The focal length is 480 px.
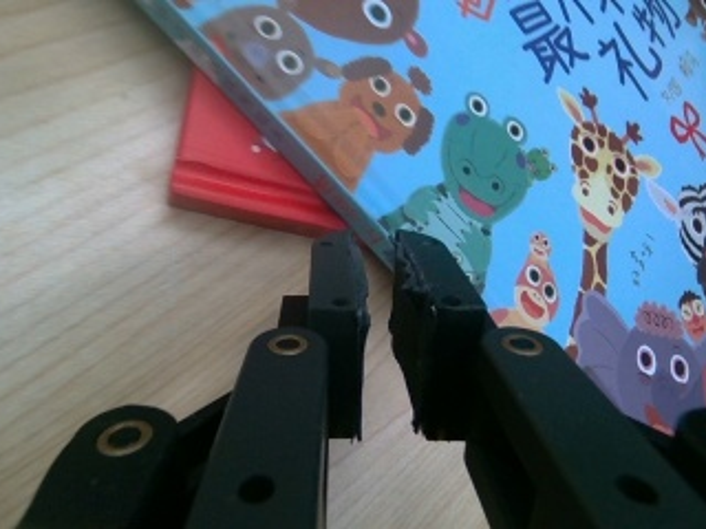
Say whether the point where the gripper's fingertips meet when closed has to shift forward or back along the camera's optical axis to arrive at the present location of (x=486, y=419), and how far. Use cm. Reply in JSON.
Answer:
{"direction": "back", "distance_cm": 3.7}

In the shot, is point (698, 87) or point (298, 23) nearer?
point (298, 23)

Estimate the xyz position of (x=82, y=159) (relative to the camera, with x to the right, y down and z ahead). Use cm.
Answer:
(-6.2, -2.4, 10.7)

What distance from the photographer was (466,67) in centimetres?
15.5

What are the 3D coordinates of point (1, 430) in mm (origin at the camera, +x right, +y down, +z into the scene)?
(-69, 33, 90)

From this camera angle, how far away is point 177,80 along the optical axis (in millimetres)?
121

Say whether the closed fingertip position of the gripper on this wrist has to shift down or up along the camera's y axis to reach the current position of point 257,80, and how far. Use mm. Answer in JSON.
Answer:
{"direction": "up", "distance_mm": 41}

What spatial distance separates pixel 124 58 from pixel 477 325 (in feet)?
0.347

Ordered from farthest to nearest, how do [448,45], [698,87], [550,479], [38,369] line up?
1. [698,87]
2. [448,45]
3. [38,369]
4. [550,479]

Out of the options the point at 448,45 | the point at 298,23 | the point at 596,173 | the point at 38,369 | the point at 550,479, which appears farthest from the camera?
the point at 596,173

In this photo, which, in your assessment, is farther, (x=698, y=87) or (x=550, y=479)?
(x=698, y=87)

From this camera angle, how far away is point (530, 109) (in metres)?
0.168

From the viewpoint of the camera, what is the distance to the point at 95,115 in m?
0.110

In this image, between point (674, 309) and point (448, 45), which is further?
point (674, 309)

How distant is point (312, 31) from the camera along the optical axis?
0.387ft

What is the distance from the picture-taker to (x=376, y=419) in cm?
12.7

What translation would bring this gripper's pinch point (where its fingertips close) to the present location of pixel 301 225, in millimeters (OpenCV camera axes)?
(-16, -11, 6)

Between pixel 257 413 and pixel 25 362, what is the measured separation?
66mm

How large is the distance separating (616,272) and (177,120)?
0.150 meters

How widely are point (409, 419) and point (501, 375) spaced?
0.070 metres

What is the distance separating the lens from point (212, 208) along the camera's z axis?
0.112 meters

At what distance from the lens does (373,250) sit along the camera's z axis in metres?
0.113

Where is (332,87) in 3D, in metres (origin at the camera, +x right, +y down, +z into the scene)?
(-0.005, -0.043, 0.117)

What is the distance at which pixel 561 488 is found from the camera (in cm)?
5.2

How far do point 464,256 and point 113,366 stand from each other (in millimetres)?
90

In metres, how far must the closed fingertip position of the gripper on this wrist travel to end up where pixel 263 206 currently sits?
0.030

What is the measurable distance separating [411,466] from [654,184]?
14.7cm
